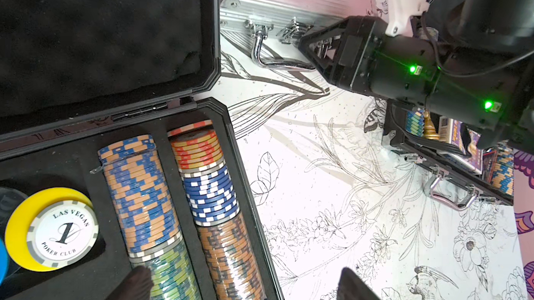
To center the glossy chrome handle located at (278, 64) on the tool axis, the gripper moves 4.1cm to the right and 1.6cm up.
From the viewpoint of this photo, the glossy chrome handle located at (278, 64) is 32.6cm away.
